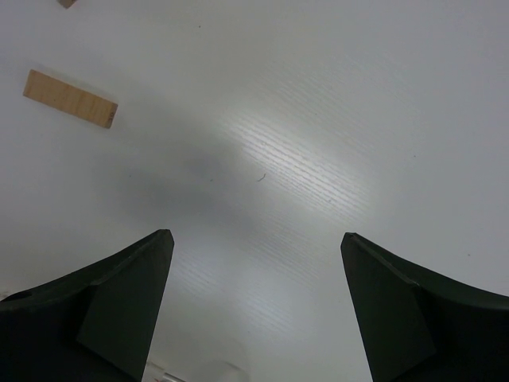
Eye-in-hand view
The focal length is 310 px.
**Question:** From the wrist camera, does the wood block near (43, 89) show up left or right of the gripper? Answer in JSON.
**Answer:** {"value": "left"}

**Question:** What's the z-distance of the wood block near (43, 89) from the camera in centimeters? Roughly is fine. Answer in JSON.
**Answer:** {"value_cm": 28}

